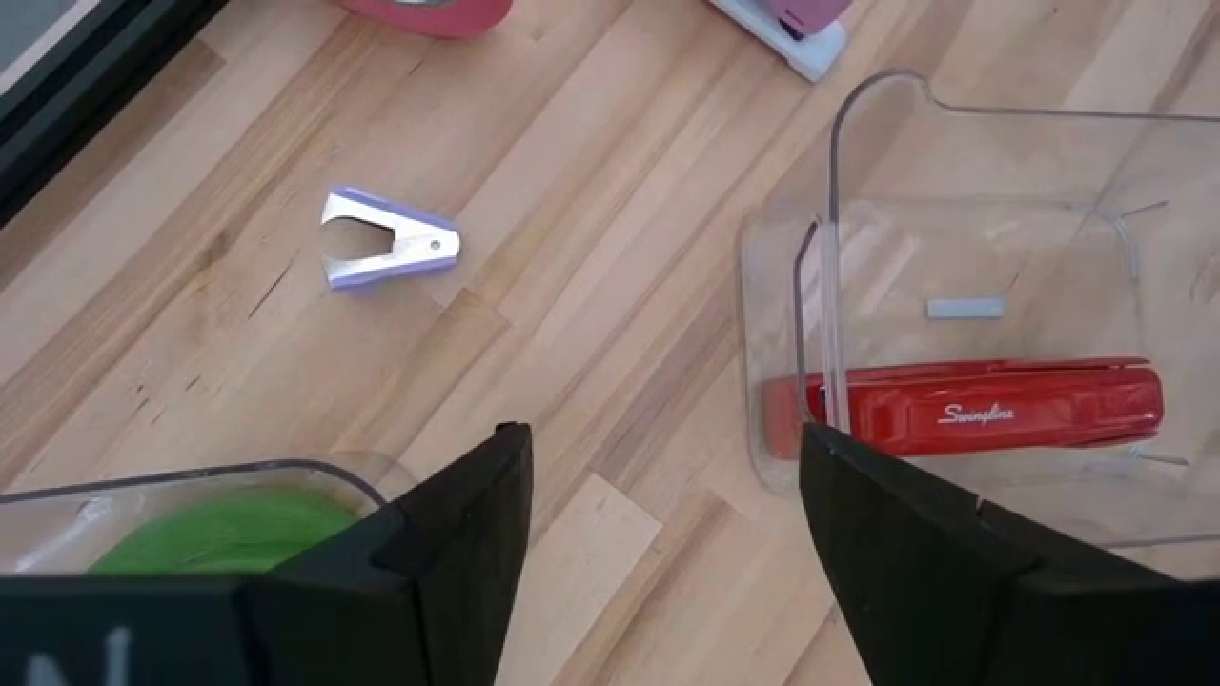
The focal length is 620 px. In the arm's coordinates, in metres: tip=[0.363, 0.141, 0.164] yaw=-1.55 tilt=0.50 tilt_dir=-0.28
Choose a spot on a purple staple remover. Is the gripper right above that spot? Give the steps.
Purple staple remover: pixel (426, 248)
Where the gripper would land: (577, 438)
Error right in the picture ≈ -0.066 m
Error up in the picture ≈ 0.079 m
Picture right, in the arm's axes = (cos(yaw), sin(yaw)) = (cos(-1.55), sin(-1.55)) = (0.021, -1.000)
Picture up, in the arm's axes = (-sin(yaw), cos(yaw)) = (1.000, 0.021)
Move = error right × picture right + error up × picture up = -0.066 × (0.021, -1.000) + 0.079 × (1.000, 0.021) = (0.078, 0.068) m
New position = tip + move = (0.363, 0.141) + (0.078, 0.068) = (0.441, 0.209) m
Length of the move = √(0.078² + 0.068²) = 0.103 m
Lined up (within 0.02 m)? 0.103 ≥ 0.02, so no
